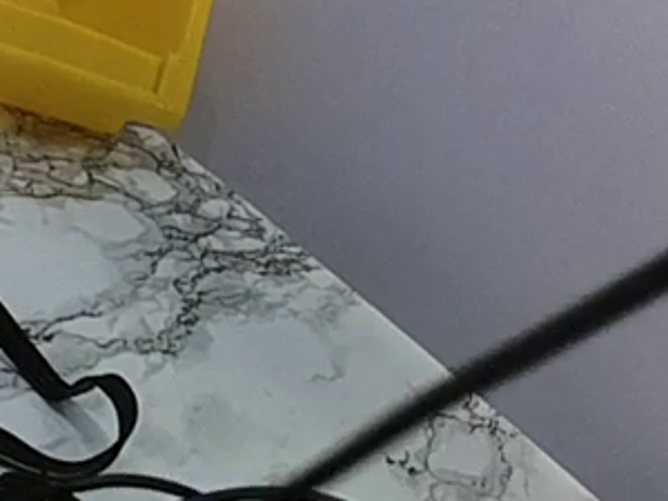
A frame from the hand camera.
Does the spot at (323, 319) lie farther from the camera than the spot at (295, 475)?
A. No
B. Yes
Answer: B.
How much farther away does the spot at (620, 228) sit than the spot at (59, 185)?
A. 3.7 inches
B. 6.4 inches
C. 2.2 inches
D. 1.3 inches
Answer: A.
Quick one: depth of the spot at (455, 99)?
A. 14.3 inches
B. 8.0 inches
Answer: A.
